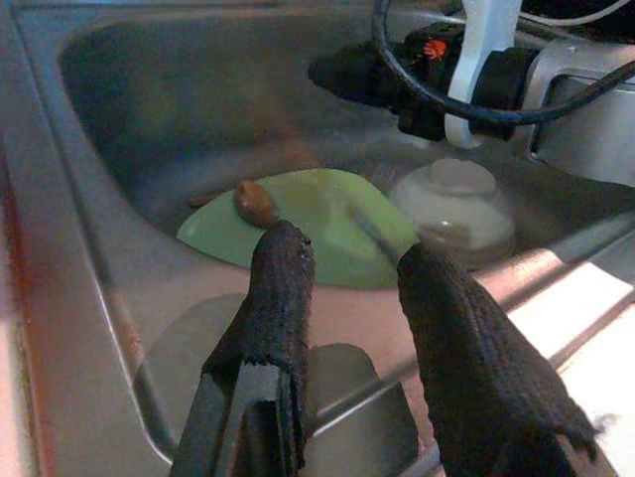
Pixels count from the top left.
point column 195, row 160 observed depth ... 433 mm
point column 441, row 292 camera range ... 80 mm
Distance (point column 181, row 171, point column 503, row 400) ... 411 mm
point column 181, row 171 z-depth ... 419 mm
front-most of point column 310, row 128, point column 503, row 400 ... Point column 503, row 400
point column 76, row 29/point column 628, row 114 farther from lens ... Point column 76, row 29
